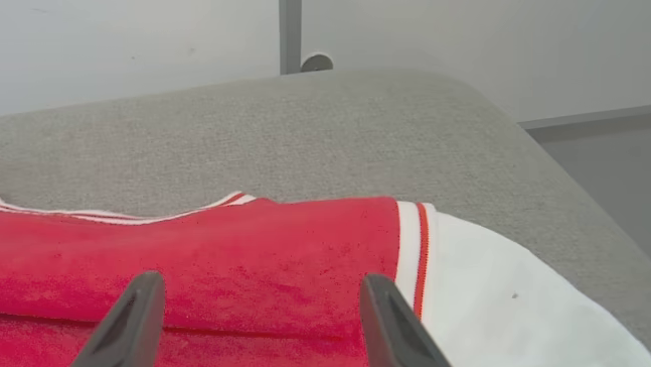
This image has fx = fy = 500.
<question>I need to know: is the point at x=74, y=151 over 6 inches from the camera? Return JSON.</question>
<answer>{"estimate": true}</answer>
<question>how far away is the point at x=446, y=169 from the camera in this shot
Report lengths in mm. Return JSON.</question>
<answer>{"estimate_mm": 353}</answer>
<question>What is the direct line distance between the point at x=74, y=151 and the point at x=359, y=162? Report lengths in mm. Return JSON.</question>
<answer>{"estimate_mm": 210}</answer>
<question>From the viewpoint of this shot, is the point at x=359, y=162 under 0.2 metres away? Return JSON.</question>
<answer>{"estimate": false}</answer>
